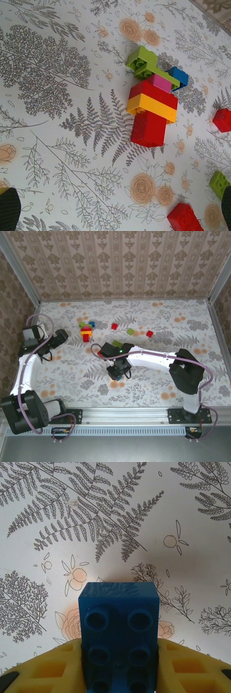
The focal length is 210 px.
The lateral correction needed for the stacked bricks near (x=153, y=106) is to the right.
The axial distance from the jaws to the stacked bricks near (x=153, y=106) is 189 mm.
